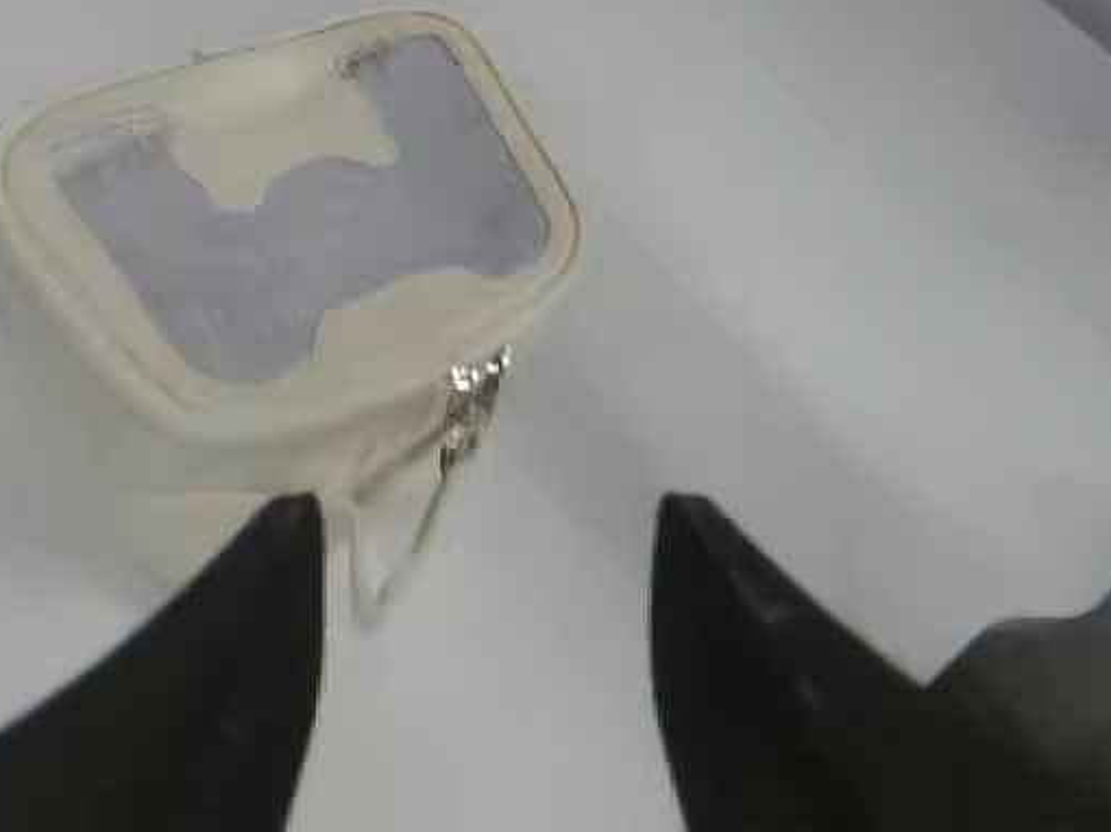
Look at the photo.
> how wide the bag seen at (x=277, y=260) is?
around 16.8 cm
